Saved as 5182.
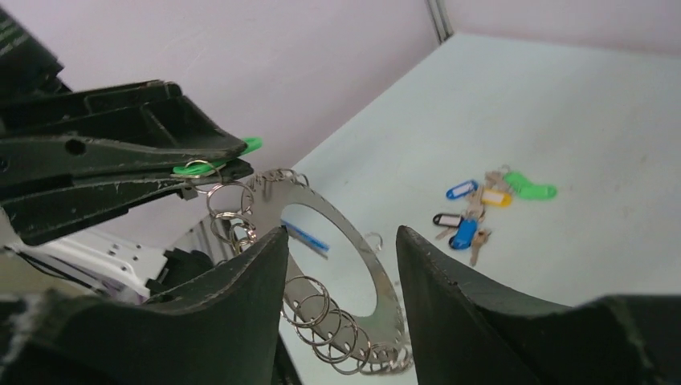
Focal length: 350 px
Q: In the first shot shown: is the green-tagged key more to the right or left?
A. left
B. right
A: B
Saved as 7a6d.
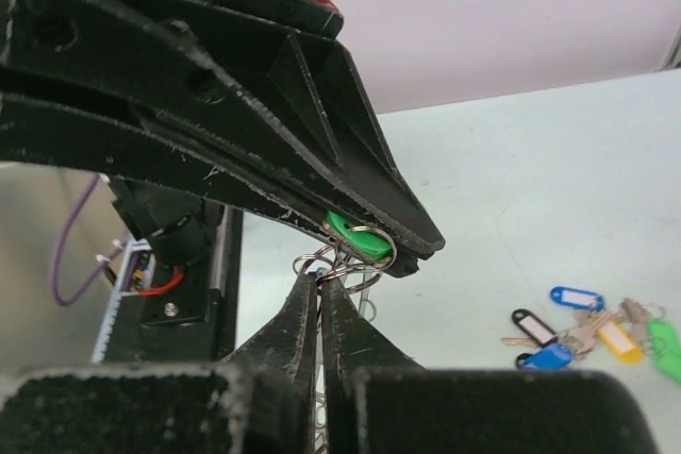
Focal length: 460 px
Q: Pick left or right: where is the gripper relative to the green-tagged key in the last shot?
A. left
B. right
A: A
